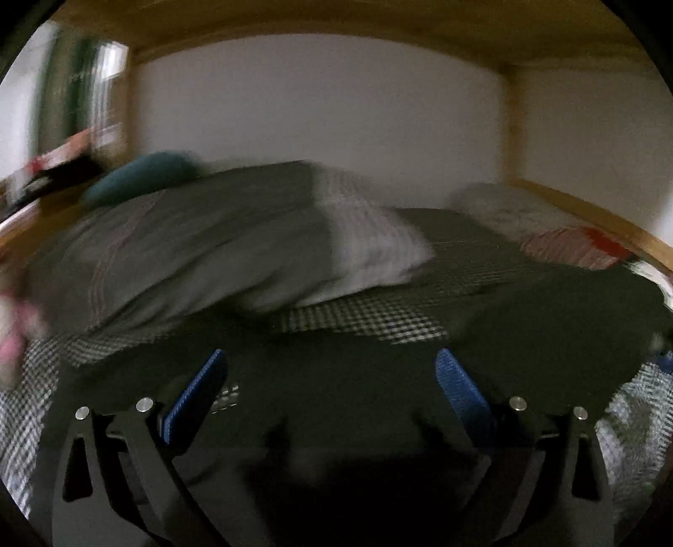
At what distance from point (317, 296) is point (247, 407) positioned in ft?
0.797

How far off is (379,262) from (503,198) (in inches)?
35.06

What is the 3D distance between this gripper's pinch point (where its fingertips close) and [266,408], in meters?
0.137

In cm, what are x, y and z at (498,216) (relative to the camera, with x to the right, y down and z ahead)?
(67.1, -26.3, 89.6)

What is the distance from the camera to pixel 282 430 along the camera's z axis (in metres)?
0.192

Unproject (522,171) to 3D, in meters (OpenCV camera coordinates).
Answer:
(1.033, -0.599, 1.067)

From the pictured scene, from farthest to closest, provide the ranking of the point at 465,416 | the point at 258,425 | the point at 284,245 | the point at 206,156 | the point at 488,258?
the point at 206,156, the point at 488,258, the point at 284,245, the point at 258,425, the point at 465,416

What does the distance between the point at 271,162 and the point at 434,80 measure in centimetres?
87.0

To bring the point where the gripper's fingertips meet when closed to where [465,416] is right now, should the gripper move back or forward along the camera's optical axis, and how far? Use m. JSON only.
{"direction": "back", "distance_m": 0.050}

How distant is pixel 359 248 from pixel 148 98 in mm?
1173

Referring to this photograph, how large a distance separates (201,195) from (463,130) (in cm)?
120.3

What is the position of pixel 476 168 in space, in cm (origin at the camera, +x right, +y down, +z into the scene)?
(74.0, -58.6, 112.7)

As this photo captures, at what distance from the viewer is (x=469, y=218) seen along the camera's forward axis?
103.6cm

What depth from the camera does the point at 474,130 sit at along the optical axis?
1029mm

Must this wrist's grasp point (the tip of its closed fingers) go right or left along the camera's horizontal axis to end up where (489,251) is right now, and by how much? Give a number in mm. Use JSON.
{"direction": "right", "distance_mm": 465}

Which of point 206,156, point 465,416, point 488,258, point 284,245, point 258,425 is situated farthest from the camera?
point 206,156

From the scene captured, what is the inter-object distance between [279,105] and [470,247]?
0.905 meters

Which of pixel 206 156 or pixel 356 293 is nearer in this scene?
pixel 356 293

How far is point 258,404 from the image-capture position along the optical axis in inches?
8.62

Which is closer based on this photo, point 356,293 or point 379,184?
point 356,293

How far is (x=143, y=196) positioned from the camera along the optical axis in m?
0.575

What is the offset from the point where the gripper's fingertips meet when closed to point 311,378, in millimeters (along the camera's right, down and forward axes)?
(-25, 68, 125)

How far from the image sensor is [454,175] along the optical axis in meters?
1.131

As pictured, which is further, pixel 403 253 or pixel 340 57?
pixel 340 57

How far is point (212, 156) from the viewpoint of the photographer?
92.2 centimetres

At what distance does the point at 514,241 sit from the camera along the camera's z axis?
2.560 ft

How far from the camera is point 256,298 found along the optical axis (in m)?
0.397
